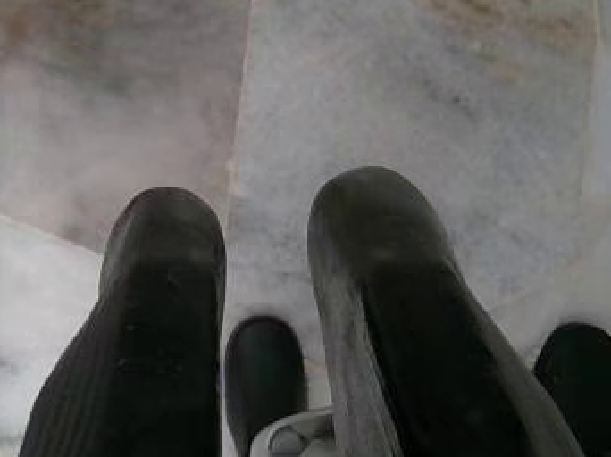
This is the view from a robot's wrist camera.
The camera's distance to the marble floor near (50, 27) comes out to 0.621 m.
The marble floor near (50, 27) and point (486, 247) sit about 0.435 m from each other.
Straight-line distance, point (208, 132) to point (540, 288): 0.325 m.
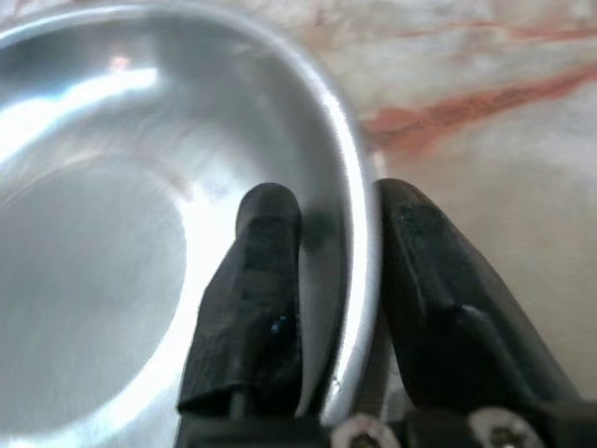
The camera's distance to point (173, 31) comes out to 0.121 m.
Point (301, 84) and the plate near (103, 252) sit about 0.079 m from each other.
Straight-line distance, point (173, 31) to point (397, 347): 0.116 m.
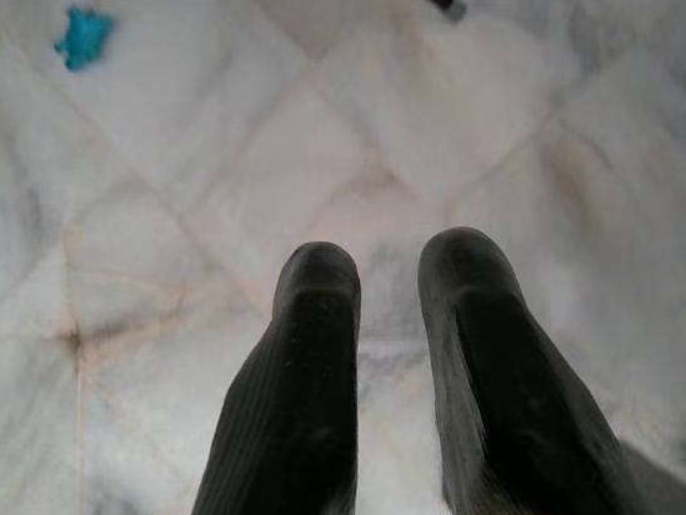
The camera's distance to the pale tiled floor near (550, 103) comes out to 0.647 m.
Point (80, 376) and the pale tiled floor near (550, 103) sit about 0.720 m from each other.
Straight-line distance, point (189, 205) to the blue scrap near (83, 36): 0.308 m.
